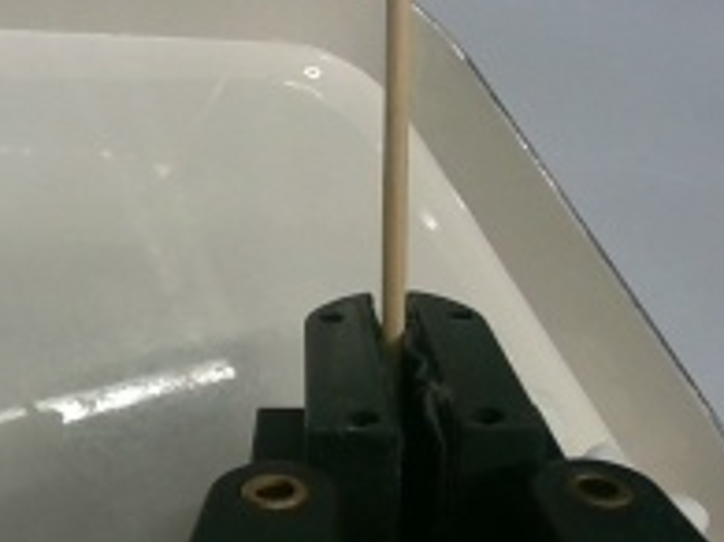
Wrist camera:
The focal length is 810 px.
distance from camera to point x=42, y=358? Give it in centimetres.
11.1 centimetres
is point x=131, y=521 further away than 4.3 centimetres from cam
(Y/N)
Y
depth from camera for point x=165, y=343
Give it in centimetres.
12.3 centimetres
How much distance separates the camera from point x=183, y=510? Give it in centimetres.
10.8 centimetres
